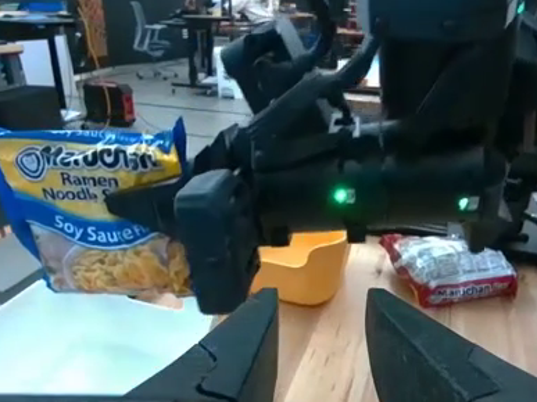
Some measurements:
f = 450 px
The estimated length of the red Maruchan noodle packet at [453, 276] is 12 centimeters.
The depth at the blue-fronted noodle packet at [57, 169] is 25 centimeters.
From where the picture was taken, the red Maruchan noodle packet at [453, 276] is about 46 centimeters away.
A straight line from the blue-fronted noodle packet at [57, 169] to the red Maruchan noodle packet at [453, 276] would be 37 centimeters long.
